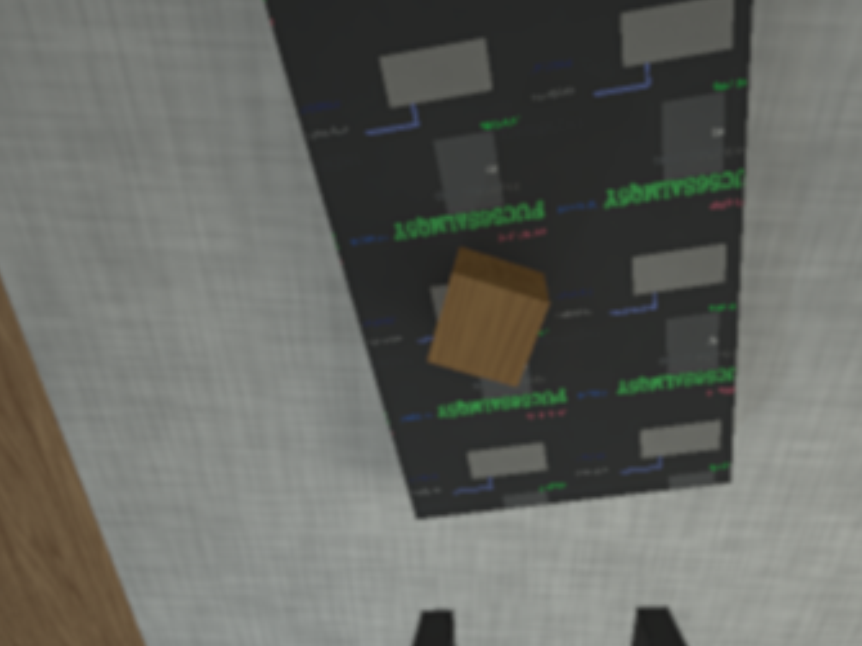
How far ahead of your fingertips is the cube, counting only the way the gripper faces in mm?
115

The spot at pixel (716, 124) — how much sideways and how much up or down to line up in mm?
72 to the right, 86 up

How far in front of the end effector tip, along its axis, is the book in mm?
149

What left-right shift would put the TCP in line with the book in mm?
11 to the right

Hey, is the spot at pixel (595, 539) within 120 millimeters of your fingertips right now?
No

